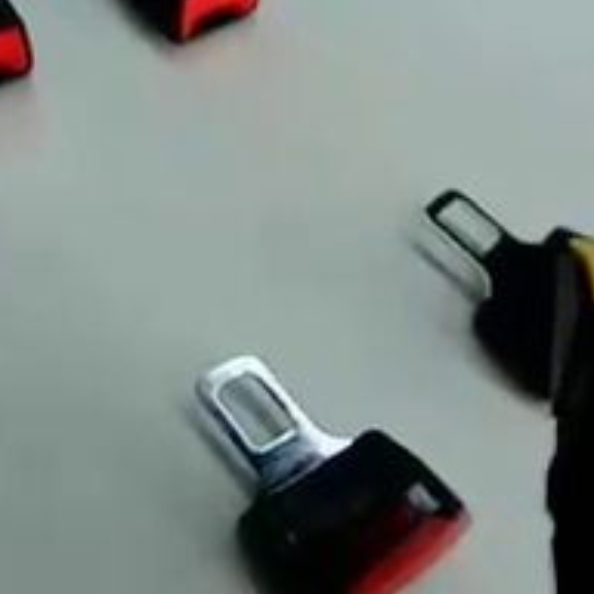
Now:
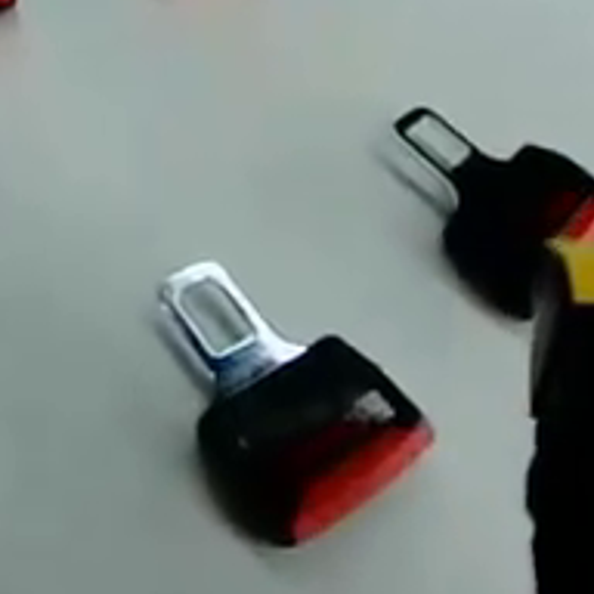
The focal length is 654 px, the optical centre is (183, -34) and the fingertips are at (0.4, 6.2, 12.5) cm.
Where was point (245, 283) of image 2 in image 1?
[285, 377]
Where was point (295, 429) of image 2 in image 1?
[340, 521]
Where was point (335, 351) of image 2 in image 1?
[379, 444]
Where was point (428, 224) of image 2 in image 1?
[460, 310]
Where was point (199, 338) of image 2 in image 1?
[239, 433]
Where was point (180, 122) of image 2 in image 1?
[208, 204]
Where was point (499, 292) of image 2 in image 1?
[531, 376]
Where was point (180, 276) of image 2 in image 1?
[219, 372]
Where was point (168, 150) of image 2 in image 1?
[197, 234]
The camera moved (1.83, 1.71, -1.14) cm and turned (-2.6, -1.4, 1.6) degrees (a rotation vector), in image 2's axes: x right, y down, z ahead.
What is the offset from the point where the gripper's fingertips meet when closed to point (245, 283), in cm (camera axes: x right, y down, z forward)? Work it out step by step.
Match in image 1: (285, 377)
Lens distortion: too large to triangulate
Depth ≈ 19.0 cm
Right of the camera ≈ 2.0 cm
Down from the camera ≈ 10.1 cm
From the fingertips = (right, down, depth) - fingertips = (2.0, 10.1, 19.0) - (0.4, 6.2, 12.5) = (1.6, 3.9, 6.5) cm
Would the fingertips close on that exact spot? no
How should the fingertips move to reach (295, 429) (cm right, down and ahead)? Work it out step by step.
Match in image 1: (340, 521)
Lens distortion: too large to triangulate
Depth ≈ 12.7 cm
Right of the camera ≈ 2.7 cm
Down from the camera ≈ 11.2 cm
From the fingertips = (right, down, depth) - fingertips = (2.7, 11.2, 12.7) - (0.4, 6.2, 12.5) = (2.3, 5.0, 0.2) cm
Would the fingertips close on that exact spot? no
